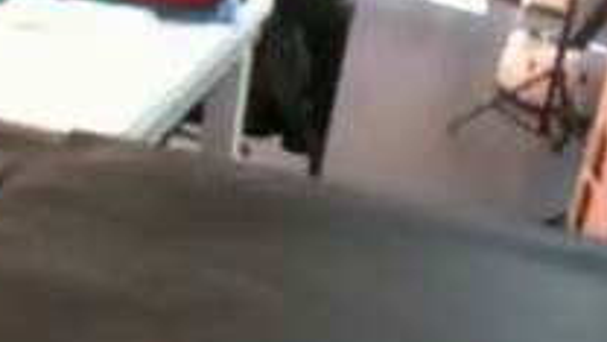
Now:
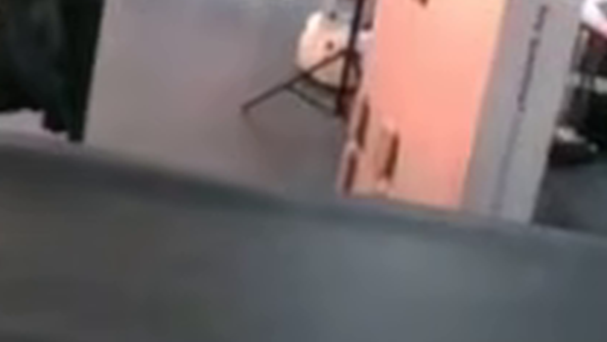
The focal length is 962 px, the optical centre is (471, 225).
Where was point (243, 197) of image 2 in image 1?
out of view
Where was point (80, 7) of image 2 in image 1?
[325, 34]
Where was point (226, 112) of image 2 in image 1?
[433, 131]
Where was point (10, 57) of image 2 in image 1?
[271, 85]
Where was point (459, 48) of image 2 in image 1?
out of view
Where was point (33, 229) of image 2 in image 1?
[475, 311]
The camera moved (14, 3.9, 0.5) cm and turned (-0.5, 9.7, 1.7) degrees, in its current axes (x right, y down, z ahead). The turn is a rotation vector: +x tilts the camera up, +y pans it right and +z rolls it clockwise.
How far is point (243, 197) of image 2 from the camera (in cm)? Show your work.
Match in image 1: out of view, so can't triangulate
Depth by eye: about 58.1 cm
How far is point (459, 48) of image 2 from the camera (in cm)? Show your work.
Match in image 1: out of view, so can't triangulate
Depth by eye: about 137.5 cm
